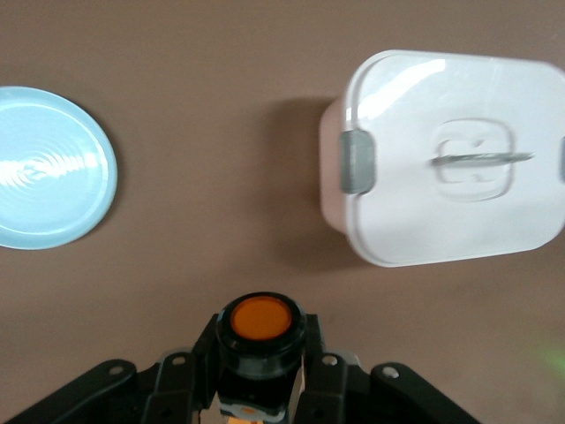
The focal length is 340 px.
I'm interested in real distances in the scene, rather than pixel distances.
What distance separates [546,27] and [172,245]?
29.07 inches

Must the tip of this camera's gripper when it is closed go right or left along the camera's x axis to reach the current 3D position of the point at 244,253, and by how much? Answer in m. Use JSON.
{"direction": "left", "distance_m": 0.049}

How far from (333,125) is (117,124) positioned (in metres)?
0.271

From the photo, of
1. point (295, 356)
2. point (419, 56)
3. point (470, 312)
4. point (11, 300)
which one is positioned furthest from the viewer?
point (470, 312)

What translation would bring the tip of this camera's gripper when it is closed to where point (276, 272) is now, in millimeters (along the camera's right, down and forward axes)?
(-2, 22, 345)

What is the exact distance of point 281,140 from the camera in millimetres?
489

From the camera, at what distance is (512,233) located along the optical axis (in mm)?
435

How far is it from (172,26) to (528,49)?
600mm

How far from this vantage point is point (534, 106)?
0.419 metres

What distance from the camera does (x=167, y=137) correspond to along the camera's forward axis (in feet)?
1.462

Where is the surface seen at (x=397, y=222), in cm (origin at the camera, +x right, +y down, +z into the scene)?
(12.4, 0.7, 37.9)

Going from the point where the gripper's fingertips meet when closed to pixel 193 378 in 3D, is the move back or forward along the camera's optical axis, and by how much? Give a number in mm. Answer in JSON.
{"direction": "back", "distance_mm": 58}

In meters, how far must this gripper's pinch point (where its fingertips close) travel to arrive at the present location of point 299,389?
0.032

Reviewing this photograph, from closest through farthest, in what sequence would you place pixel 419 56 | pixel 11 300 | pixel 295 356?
pixel 295 356 < pixel 419 56 < pixel 11 300

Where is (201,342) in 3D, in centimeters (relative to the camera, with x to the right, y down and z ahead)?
(-3.2, 4.9, 13.2)

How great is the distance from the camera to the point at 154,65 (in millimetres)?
432

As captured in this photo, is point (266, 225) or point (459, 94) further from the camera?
point (266, 225)

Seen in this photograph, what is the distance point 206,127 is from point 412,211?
0.931ft

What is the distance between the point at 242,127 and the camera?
0.472 meters

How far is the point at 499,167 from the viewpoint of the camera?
41.5 cm

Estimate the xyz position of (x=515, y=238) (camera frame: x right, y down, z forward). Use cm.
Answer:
(29.6, 3.0, 43.7)

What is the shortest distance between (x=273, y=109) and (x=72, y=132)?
0.835ft

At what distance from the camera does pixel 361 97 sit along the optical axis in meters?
0.351

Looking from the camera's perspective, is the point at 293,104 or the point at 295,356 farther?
the point at 293,104

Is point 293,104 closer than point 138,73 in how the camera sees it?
No

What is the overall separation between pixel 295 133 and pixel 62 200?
0.314 m

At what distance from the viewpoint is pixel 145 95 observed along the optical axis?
0.433 meters
